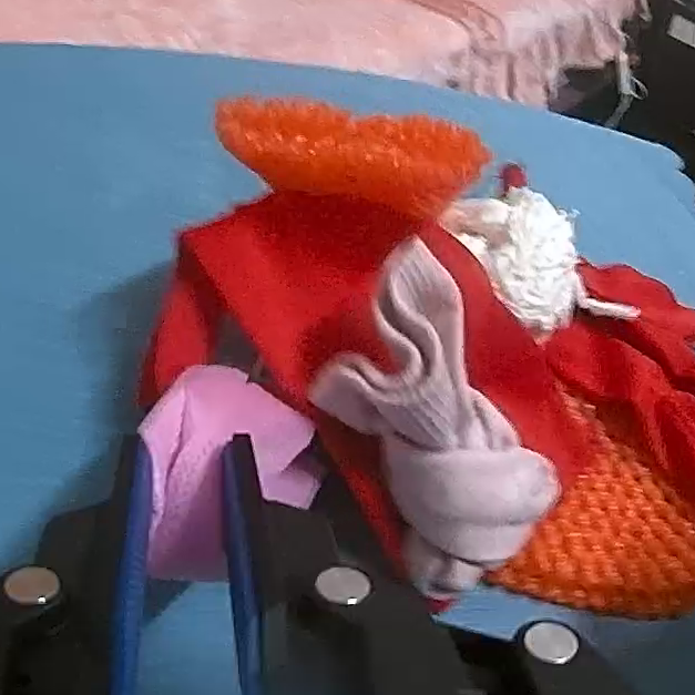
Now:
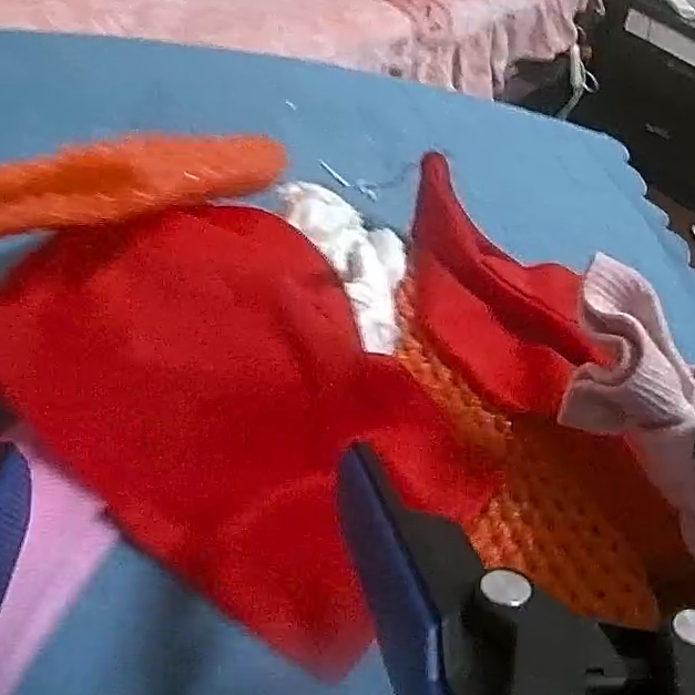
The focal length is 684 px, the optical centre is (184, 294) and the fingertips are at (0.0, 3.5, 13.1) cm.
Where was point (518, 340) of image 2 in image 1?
[591, 334]
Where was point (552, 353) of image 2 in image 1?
[623, 345]
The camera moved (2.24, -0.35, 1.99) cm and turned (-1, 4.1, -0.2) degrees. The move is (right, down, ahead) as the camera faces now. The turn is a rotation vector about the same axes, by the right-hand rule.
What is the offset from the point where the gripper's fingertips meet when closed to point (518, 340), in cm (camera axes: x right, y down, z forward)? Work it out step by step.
Match in image 1: (591, 334)
Lens distortion: too large to triangulate
Estimated depth ≈ 20.9 cm
Right of the camera ≈ 11.1 cm
Down from the camera ≈ 1.6 cm
From the fingertips = (right, down, depth) − fingertips = (11.1, 1.6, 20.9) − (0.0, 3.5, 13.1) = (11.1, -1.9, 7.8) cm
If I closed now, would that point be between the fingertips? no
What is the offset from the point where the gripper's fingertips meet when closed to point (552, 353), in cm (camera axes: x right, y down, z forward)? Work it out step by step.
Match in image 1: (623, 345)
Lens distortion: too large to triangulate
Estimated depth ≈ 20.0 cm
Right of the camera ≈ 12.0 cm
Down from the camera ≈ 1.9 cm
From the fingertips = (right, down, depth) − fingertips = (12.0, 1.9, 20.0) − (0.0, 3.5, 13.1) = (12.0, -1.6, 6.9) cm
If I closed now, would that point be between the fingertips? no
